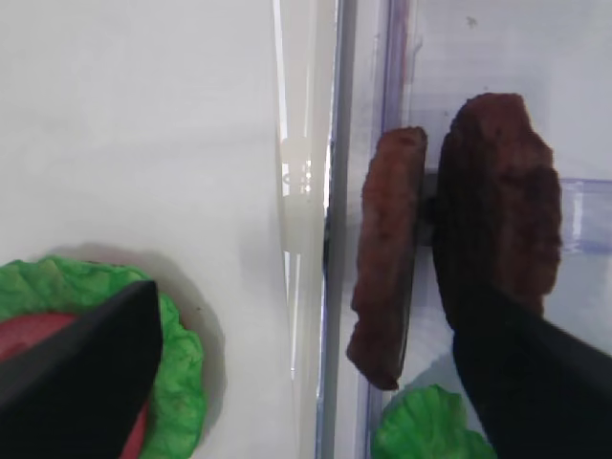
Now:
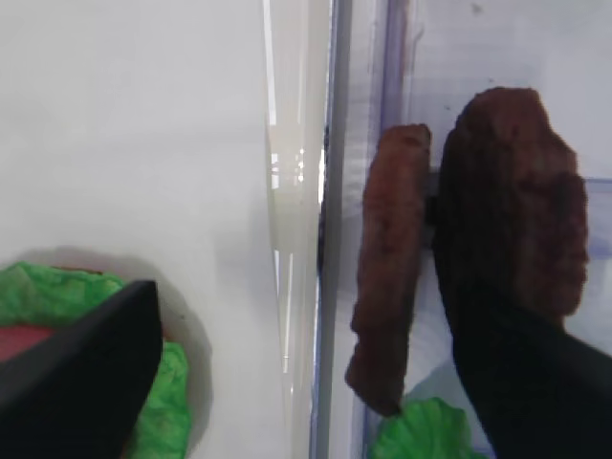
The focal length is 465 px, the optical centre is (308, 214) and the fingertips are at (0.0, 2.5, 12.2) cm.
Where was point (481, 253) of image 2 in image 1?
[471, 244]
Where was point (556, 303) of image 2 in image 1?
[533, 283]
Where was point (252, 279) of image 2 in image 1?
[263, 276]
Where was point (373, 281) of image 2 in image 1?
[371, 264]
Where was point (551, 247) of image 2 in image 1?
[528, 232]
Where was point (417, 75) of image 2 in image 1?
[416, 84]
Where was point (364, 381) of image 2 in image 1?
[363, 355]
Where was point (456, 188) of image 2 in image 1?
[451, 187]
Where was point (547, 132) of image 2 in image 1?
[526, 131]
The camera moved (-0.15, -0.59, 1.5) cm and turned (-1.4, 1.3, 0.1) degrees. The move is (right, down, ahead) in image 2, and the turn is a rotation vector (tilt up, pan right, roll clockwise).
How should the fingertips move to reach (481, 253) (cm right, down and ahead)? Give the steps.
In image 1: (471, 244)
Lens distortion: small
Without the rotation = (471, 244) rotated by (1.4, -1.3, -0.1) degrees = (459, 232)
Disparity in x = 459 - 481 = -22 px
Pixels from centre = 459 - 308 = 151 px
Depth = (focal length * move right - pixels from centre * move ahead) / disparity = (465 * (-0.15) - 151 * 1.5) / (-22) = (-69.75 - 226.5) / (-22) = -296.25 / (-22) = 13.5 cm
Right of the camera = (x - centre x) * depth / focal length = (481 - 308) * 13.5 / 465 = 5.0 cm
Down from the camera = (y - centre y) * depth / focal length = (253 - 214) * 13.5 / 465 = 1.1 cm
From the fingertips = (right, down, depth) - fingertips = (5.0, 1.1, 13.5) - (0.0, 2.5, 12.2) = (5.0, -1.4, 1.3) cm
If I closed now, would that point be between the fingertips? no
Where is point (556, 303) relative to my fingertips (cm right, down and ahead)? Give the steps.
In image 1: (533, 283)
Lens distortion: small
Without the rotation = (533, 283) rotated by (1.4, -1.3, -0.1) degrees = (520, 270)
Disparity in x = 520 - 556 = -36 px
Pixels from centre = 520 - 308 = 212 px
Depth = (focal length * move right - pixels from centre * move ahead) / disparity = (465 * (-0.15) - 212 * 1.5) / (-36) = (-69.75 - 318) / (-36) = -387.75 / (-36) = 10.8 cm
Right of the camera = (x - centre x) * depth / focal length = (556 - 308) * 10.8 / 465 = 5.8 cm
Down from the camera = (y - centre y) * depth / focal length = (303 - 214) * 10.8 / 465 = 2.1 cm
From the fingertips = (right, down, depth) - fingertips = (5.8, 2.1, 10.8) - (0.0, 2.5, 12.2) = (5.8, -0.4, -1.4) cm
If I closed now, would that point be between the fingertips? no
